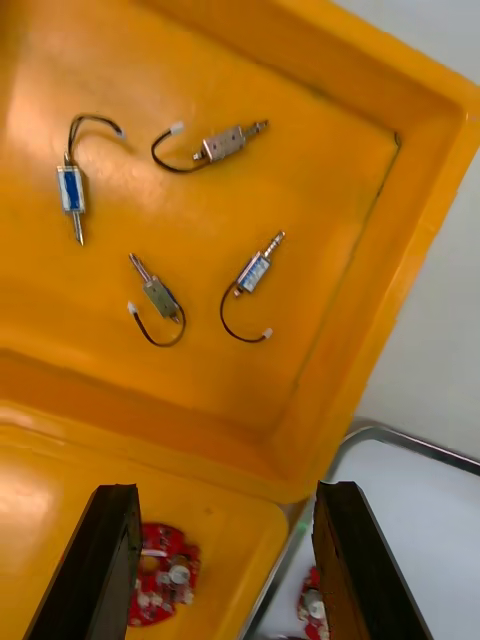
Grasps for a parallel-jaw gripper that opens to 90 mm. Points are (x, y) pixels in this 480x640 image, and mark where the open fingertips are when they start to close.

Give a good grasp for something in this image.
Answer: [[136, 296], [174, 276]]

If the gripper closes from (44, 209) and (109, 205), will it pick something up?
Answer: Yes

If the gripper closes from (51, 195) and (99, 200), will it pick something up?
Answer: Yes

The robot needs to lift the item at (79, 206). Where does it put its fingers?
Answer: [[51, 208], [102, 207]]

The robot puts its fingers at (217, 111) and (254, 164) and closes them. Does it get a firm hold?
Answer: Yes

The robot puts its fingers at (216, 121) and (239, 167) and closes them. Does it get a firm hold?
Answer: Yes

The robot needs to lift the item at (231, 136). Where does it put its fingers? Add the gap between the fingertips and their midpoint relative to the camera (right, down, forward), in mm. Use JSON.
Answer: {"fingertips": [[220, 118], [242, 166]], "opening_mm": 37, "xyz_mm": [1, -124, 289]}

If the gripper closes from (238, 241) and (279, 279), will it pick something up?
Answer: Yes

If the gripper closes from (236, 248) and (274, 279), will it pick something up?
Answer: Yes

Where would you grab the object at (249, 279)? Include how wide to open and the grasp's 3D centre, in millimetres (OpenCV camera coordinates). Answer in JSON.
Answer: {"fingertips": [[238, 249], [273, 276]], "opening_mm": 35, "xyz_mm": [20, -36, 306]}

